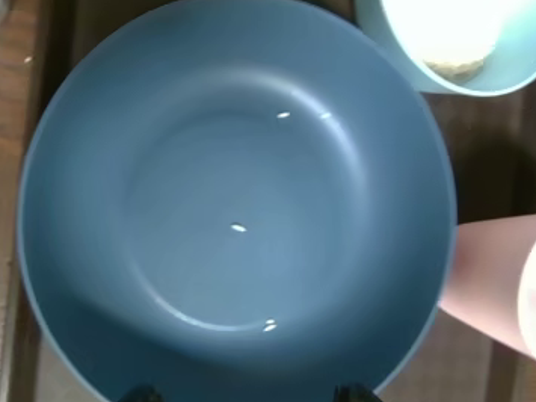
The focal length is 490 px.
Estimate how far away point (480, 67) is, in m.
0.290
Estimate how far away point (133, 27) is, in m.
0.202
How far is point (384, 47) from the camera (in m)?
0.254
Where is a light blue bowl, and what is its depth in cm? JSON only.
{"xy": [236, 219], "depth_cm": 26.4}
